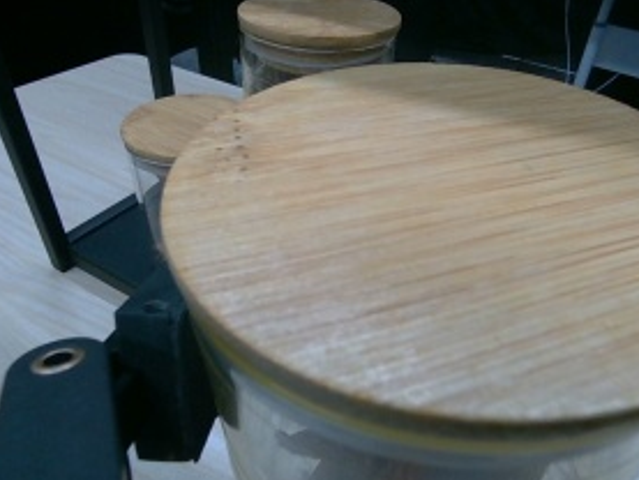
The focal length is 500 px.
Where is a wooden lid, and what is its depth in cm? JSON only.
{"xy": [471, 257], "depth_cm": 6.2}
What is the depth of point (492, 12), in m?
2.049
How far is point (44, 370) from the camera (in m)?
0.069
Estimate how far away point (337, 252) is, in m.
0.062
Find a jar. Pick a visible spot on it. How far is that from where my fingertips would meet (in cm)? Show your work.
Where the fingertips would meet: at (409, 257), depth: about 11.2 cm
Jar: at (314, 31), depth: about 18.5 cm
Forward = object depth - fingertip depth = 18.5 - 11.2 = 7.3 cm
Right of the fingertips: about -2.9 cm
Down from the fingertips: about -7.8 cm
Straight-line distance = sqrt(forward^2 + right^2 + down^2) = sqrt(7.3^2 + (-2.9)^2 + (-7.8)^2) = 11.1 cm
